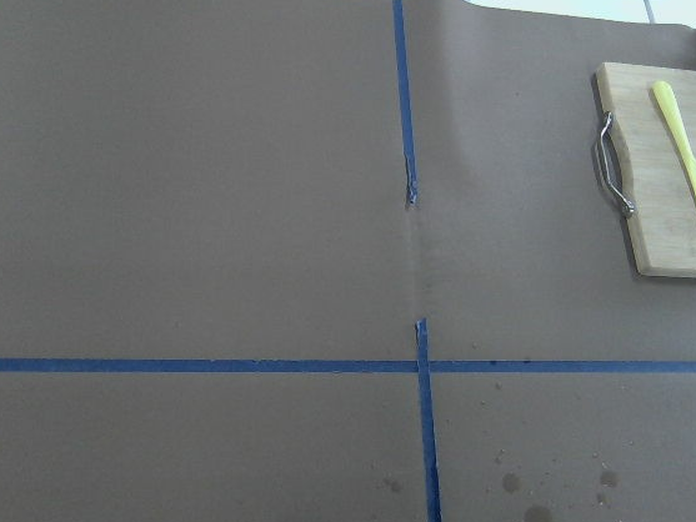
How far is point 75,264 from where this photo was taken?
1.524 feet

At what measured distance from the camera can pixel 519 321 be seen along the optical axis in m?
0.50

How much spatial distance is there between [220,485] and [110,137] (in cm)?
30.7

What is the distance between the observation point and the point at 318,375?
0.46 metres

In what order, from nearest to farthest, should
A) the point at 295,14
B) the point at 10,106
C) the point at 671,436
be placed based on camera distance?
1. the point at 671,436
2. the point at 10,106
3. the point at 295,14

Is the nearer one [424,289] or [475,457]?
[475,457]

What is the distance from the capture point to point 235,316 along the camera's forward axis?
466 millimetres

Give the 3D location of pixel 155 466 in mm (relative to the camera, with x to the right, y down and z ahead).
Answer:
(-137, 147, 415)

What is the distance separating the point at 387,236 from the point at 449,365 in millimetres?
124

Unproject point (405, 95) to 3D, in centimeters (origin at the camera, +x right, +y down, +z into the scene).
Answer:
(5.7, -16.3, 57.5)

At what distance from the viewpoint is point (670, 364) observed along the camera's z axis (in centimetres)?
50.2

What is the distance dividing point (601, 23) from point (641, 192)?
0.23m

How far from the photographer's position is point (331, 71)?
574mm

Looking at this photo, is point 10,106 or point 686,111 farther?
point 686,111

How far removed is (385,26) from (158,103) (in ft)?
0.80

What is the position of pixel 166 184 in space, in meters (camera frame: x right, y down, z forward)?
(-0.155, -0.066, 0.503)

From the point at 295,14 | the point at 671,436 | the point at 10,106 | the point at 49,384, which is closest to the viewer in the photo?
the point at 49,384

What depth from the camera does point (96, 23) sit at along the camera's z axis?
55.7 cm

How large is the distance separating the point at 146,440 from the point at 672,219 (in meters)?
0.50

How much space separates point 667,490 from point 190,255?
0.43 metres

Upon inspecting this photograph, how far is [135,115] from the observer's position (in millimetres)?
525

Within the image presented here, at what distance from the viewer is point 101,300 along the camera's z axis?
45.6 centimetres

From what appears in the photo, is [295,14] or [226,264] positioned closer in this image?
[226,264]
